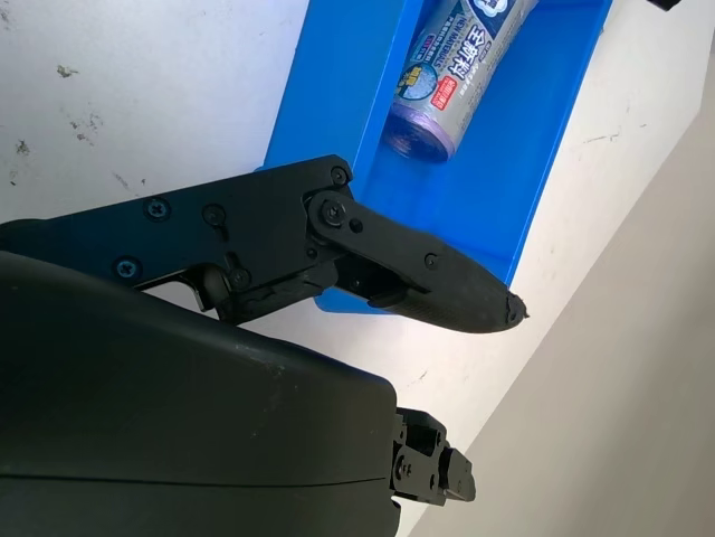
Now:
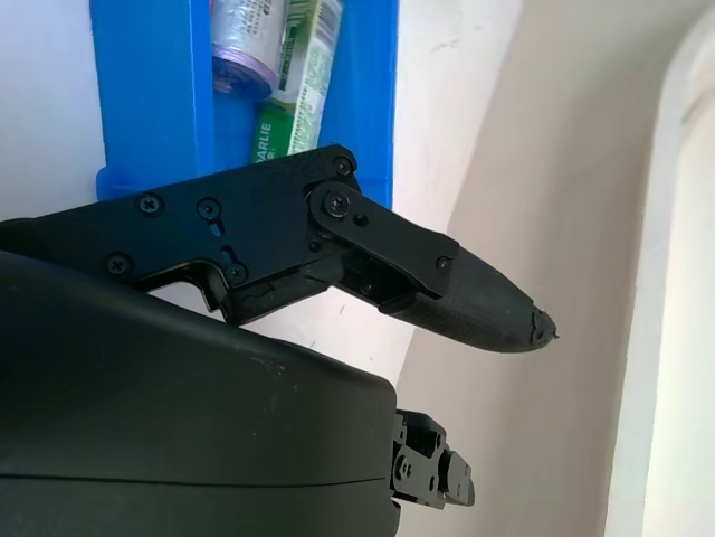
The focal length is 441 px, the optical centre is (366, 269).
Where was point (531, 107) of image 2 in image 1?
[687, 217]
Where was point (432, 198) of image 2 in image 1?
[550, 286]
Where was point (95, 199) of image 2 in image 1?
hidden
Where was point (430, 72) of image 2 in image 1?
[583, 159]
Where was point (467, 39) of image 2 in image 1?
[631, 133]
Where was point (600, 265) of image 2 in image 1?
out of view
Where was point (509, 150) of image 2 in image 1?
[650, 256]
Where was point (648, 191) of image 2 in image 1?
out of view
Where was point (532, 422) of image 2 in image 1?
out of view
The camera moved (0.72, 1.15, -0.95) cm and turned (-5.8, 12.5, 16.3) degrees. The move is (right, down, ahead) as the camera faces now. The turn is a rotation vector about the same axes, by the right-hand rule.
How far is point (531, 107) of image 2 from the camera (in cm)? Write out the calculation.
In image 1: (687, 217)
Lens distortion: small
Without the rotation = (687, 217) rotated by (5.8, -12.5, -16.3) degrees = (535, 112)
Parallax in y = 112 - 107 = 5 px, too small to triangulate
Depth by eye: about 72.8 cm
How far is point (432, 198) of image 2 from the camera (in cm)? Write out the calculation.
In image 1: (550, 286)
Lens distortion: small
Without the rotation = (550, 286) rotated by (5.8, -12.5, -16.3) degrees = (438, 206)
Parallax in y = 206 - 198 = 8 px, too small to triangulate
Depth by eye: about 56.4 cm
